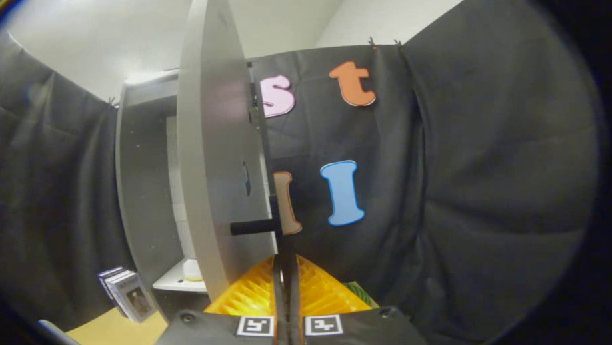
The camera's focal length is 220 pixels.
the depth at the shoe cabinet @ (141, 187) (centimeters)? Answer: Maybe 46.4 cm.
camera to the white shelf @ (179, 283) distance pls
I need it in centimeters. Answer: Roughly 41.8 cm from the viewpoint.
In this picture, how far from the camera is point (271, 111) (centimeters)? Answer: Looks like 96.8 cm.
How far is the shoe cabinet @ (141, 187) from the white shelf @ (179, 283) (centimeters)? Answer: Looks like 31.0 cm.
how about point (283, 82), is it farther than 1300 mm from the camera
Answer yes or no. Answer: No
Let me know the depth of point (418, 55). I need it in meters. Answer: 0.792 m or so.
